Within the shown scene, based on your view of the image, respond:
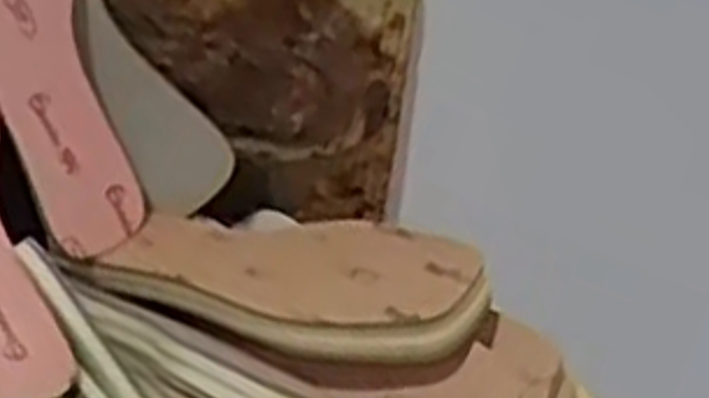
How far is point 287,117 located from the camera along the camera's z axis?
0.815 metres

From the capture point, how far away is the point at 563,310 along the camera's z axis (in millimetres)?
849

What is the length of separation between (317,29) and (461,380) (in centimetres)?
20.1

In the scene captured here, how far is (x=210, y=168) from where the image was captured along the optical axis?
803mm

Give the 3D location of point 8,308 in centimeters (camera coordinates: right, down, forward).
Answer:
(-16.3, 5.2, 69.4)

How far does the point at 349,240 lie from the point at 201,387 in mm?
115

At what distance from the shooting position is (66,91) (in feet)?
2.491

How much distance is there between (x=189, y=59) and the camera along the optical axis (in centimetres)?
80.5

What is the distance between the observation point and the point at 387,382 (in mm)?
721

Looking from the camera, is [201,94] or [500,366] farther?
[201,94]

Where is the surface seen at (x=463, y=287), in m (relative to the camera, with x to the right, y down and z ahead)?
(0.052, 0.042, 0.715)

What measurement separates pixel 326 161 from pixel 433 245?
4.66 inches

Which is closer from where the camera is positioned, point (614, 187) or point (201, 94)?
point (614, 187)

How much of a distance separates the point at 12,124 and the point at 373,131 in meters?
0.196

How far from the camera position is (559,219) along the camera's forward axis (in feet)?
2.580

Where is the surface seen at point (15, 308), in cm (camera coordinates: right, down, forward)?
(-16.1, 5.2, 69.7)

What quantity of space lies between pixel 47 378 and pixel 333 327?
0.449 ft

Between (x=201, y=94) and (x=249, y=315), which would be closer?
(x=249, y=315)

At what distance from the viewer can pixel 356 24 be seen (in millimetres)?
775

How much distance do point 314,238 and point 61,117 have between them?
14.5 cm

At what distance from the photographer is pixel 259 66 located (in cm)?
80.2
